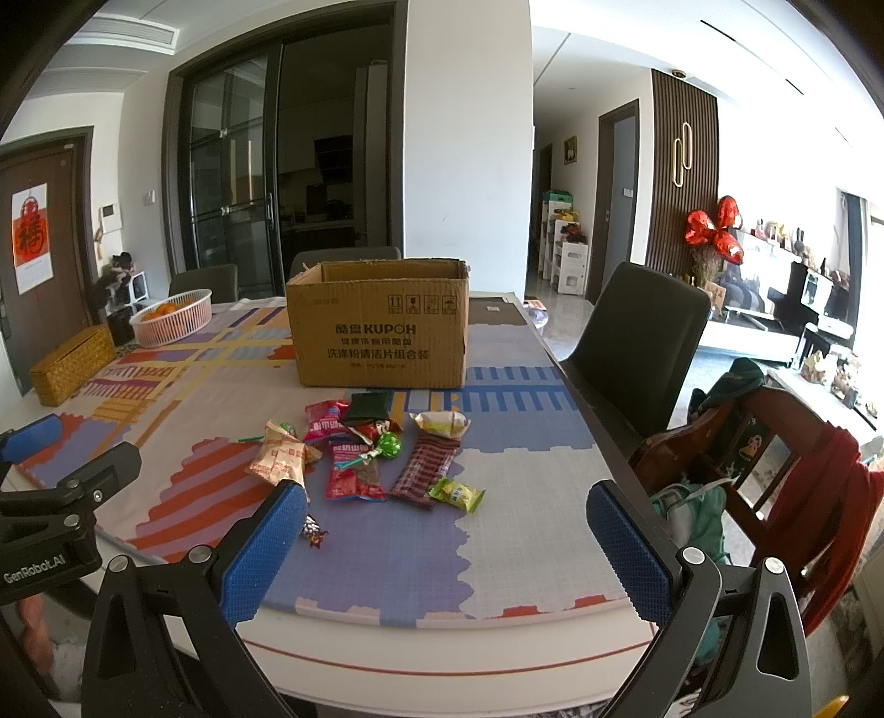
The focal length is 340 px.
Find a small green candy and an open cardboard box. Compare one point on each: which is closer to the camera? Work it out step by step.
Small green candy: at (455, 492), depth ≈ 28.5 cm
Open cardboard box: at (380, 325), depth ≈ 40.7 cm
Comparison: 28.5 < 40.7
Closer: small green candy
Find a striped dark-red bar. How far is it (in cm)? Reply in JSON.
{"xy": [426, 469], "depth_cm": 31.8}
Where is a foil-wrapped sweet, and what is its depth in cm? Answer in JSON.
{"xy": [314, 532], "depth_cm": 24.6}
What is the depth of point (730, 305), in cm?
214.0
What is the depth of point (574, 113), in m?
2.955
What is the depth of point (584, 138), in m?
2.956
